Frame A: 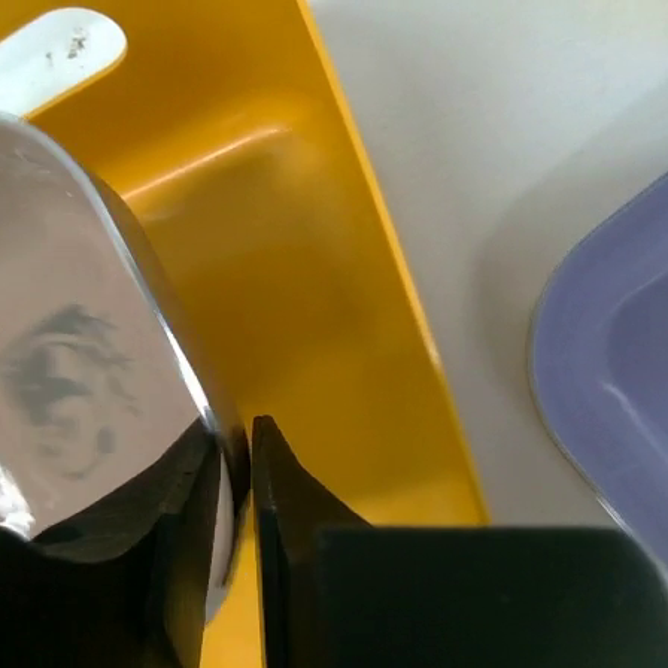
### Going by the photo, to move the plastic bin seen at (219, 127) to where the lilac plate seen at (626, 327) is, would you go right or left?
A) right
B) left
A

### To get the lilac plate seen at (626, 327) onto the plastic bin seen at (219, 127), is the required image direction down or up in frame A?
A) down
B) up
B

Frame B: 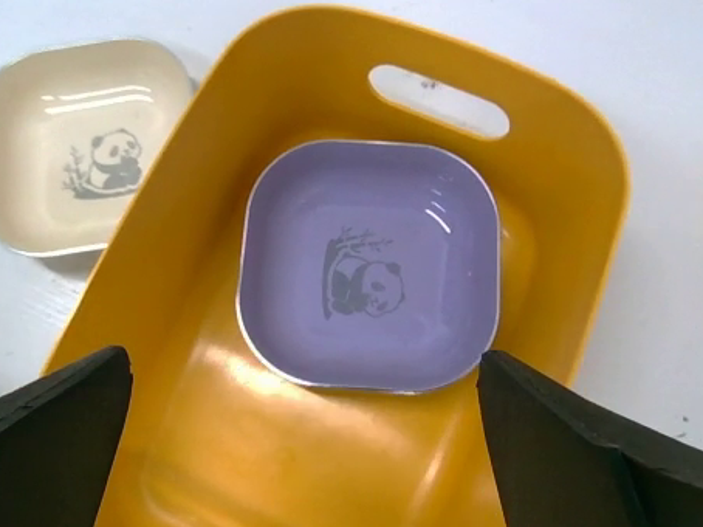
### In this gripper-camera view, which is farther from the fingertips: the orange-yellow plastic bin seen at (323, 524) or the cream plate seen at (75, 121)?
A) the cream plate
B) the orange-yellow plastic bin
A

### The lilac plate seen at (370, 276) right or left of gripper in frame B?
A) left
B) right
B

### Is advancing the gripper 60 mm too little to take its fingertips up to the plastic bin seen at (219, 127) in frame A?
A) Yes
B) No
A

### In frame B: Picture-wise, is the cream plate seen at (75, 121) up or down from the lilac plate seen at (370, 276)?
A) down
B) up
B

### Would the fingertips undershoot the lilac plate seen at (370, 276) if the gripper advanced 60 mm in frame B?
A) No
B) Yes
B

